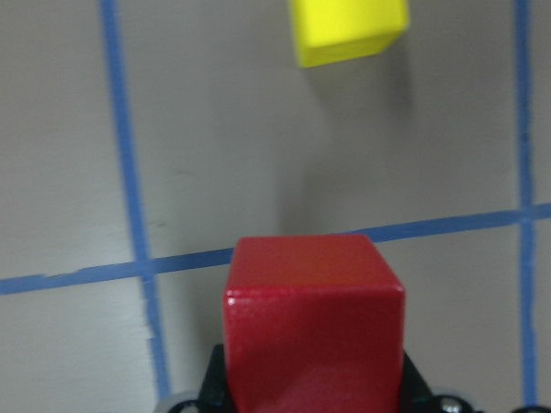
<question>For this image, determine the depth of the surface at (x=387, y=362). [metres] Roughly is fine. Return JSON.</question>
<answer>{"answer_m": 0.12}</answer>
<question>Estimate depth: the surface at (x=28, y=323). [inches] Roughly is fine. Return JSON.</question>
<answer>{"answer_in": 11}</answer>
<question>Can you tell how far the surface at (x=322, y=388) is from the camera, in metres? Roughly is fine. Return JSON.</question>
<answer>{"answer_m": 0.12}</answer>
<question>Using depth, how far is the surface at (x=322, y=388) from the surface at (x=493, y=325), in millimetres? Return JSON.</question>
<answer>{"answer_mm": 207}</answer>
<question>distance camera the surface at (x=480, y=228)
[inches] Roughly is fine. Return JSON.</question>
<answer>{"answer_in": 11}</answer>
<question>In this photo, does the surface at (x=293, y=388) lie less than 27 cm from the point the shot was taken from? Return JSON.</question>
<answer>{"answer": true}</answer>
